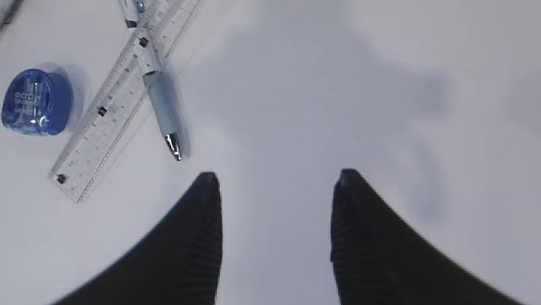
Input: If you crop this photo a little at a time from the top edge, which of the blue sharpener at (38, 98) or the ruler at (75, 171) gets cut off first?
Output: the blue sharpener
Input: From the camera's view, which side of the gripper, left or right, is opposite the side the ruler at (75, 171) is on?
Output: right
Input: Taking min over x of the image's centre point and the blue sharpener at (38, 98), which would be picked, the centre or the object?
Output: the object
